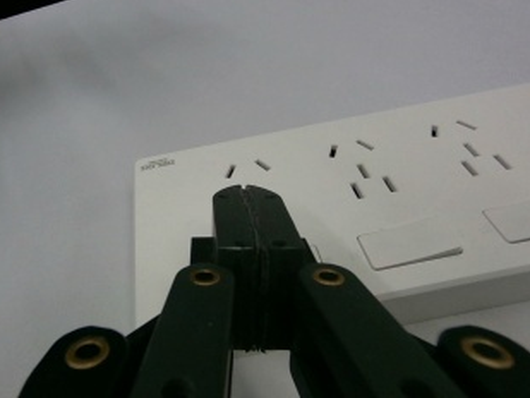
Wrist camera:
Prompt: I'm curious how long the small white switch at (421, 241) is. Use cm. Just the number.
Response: 2.9

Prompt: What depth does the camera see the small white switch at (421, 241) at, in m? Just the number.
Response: 0.121

